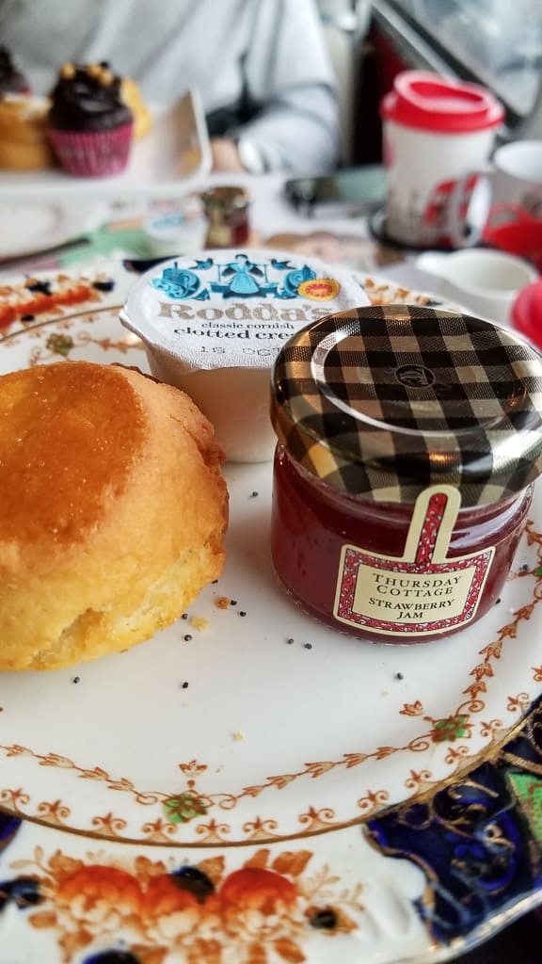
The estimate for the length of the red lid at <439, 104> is 8.3 cm.
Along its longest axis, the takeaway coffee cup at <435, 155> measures 11.9 cm.
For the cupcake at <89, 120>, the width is 6.5 cm.
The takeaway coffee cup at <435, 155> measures 7.2 cm across.
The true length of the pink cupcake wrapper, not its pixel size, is 5.7 cm.
